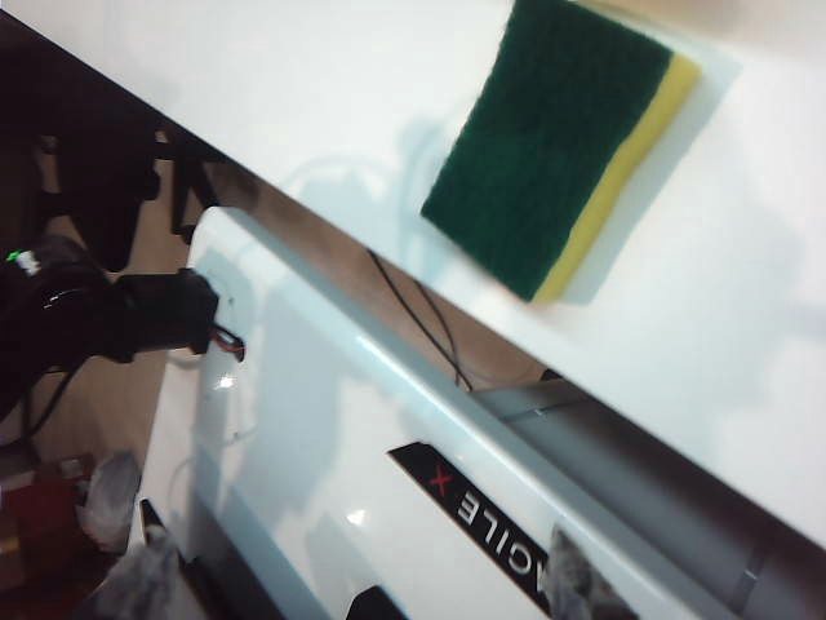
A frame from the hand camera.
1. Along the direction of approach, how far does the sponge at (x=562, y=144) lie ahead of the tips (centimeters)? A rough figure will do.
Still 16 centimeters.
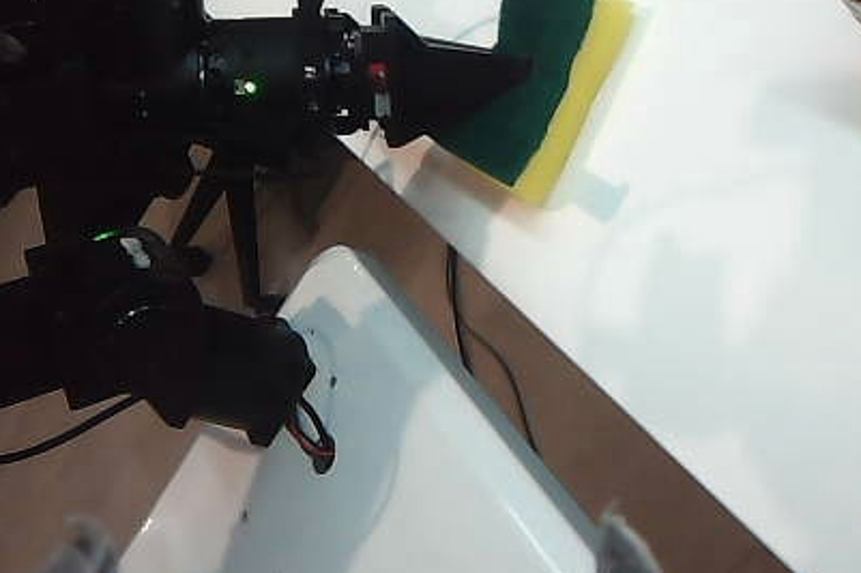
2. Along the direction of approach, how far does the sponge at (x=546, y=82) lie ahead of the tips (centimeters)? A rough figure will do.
Still 36 centimeters.
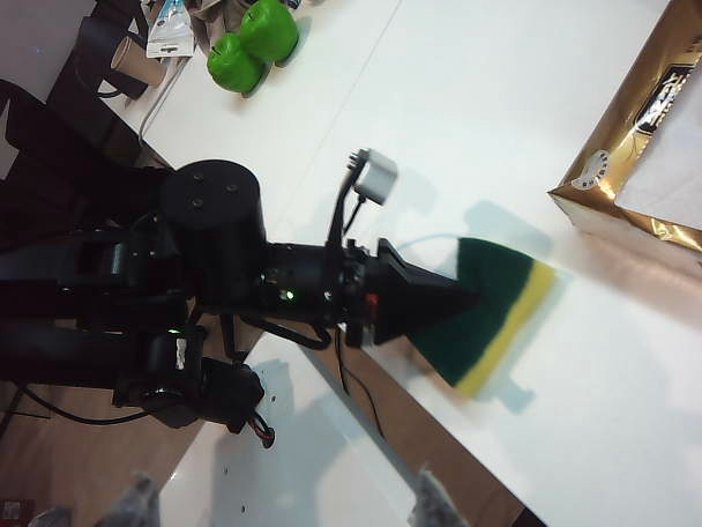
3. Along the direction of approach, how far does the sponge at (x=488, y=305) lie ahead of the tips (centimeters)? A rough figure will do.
Still 25 centimeters.
